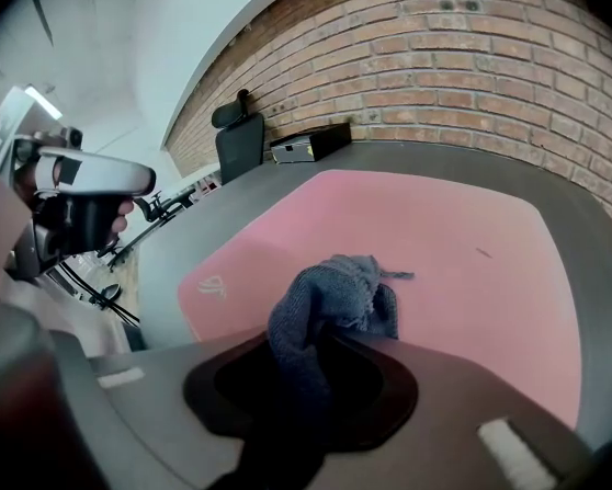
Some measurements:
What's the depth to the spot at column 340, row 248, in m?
approximately 0.188 m

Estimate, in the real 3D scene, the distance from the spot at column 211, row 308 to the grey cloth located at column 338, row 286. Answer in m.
approximately 0.150 m

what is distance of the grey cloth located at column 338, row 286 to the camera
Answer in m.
approximately 0.105 m

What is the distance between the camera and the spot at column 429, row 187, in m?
approximately 0.233 m

